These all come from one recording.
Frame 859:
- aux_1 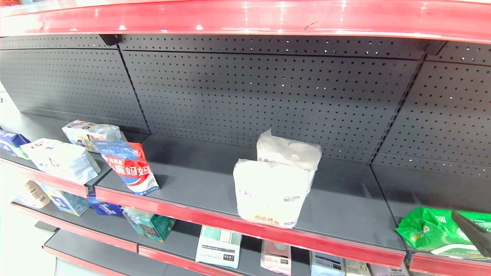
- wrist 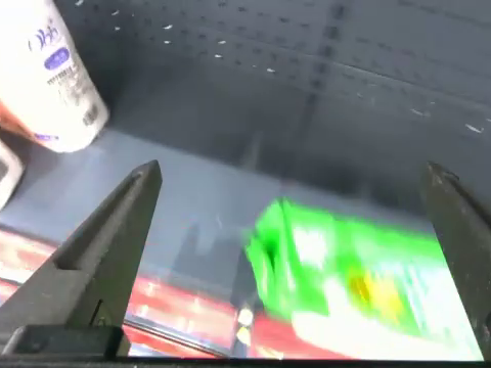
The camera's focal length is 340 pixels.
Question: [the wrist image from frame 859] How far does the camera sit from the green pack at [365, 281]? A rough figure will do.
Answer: ~8 inches

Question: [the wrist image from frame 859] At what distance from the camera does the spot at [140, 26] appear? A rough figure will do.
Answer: ~17 inches

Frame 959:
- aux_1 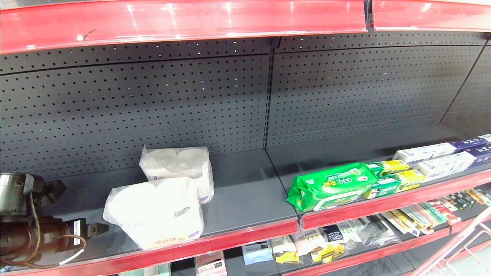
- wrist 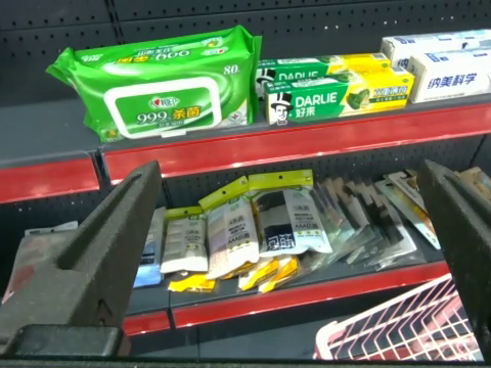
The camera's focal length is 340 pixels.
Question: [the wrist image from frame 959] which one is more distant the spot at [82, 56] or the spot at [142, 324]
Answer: the spot at [142, 324]

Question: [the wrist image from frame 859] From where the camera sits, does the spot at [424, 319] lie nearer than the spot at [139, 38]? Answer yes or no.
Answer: yes

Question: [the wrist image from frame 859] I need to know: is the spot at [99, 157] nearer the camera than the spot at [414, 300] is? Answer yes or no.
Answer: no

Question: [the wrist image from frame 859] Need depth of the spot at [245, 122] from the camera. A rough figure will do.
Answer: ~16 inches

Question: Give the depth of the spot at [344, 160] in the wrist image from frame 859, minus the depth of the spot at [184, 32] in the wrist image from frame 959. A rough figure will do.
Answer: -8 inches

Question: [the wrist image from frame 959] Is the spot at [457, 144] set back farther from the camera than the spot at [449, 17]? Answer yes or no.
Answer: yes

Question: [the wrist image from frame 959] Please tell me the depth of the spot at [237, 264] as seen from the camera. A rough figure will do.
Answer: ~31 inches

